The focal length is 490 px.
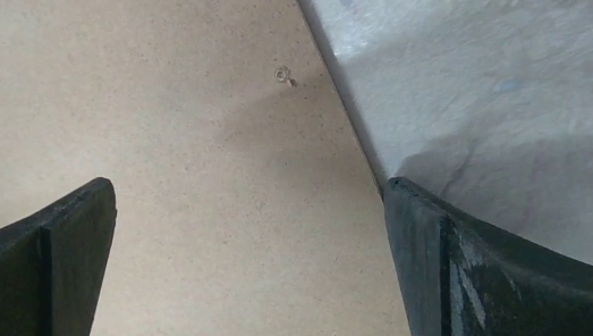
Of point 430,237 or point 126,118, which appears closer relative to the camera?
point 430,237

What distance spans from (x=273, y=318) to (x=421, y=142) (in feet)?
0.315

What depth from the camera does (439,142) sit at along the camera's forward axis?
0.141 metres

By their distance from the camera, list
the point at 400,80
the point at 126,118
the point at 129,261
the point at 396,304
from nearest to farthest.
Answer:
the point at 400,80, the point at 396,304, the point at 126,118, the point at 129,261

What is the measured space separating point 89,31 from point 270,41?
83 mm

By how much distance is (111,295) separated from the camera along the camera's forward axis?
0.807 feet

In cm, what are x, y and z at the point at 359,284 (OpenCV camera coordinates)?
(2.1, 3.9, 17.2)

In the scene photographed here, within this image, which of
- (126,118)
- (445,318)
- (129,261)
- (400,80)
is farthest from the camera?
(129,261)

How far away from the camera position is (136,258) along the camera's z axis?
226 millimetres

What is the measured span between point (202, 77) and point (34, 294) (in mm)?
98

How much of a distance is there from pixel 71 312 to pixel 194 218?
0.088m

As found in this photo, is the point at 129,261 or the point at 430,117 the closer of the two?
the point at 430,117

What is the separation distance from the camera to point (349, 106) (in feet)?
0.492

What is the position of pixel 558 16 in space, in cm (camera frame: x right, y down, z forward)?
(6.0, -3.5, 11.5)

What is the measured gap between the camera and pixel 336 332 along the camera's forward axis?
0.186 metres

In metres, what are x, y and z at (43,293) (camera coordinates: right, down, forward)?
(-0.051, 0.025, 0.096)

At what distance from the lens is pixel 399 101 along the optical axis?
0.466 ft

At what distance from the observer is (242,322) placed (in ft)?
0.679

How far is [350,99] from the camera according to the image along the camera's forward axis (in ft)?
0.489

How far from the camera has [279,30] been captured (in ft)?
0.494

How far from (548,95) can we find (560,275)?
0.059 metres

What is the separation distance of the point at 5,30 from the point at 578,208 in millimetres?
232
